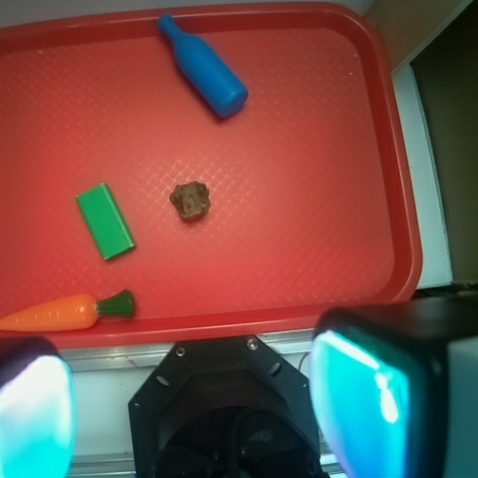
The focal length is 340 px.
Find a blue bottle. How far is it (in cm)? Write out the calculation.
Location: (203, 68)
Endpoints: (161, 17), (239, 110)
Size in the image = √((239 - 161)² + (110 - 17)²) = 121 px
True size ≈ 11.8 cm
Depth = focal length · true size / size in the image = 340 · 11.8 / 121 = 33.2 cm
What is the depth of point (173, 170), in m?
0.318
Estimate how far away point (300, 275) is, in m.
0.310
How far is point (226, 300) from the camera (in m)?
0.308
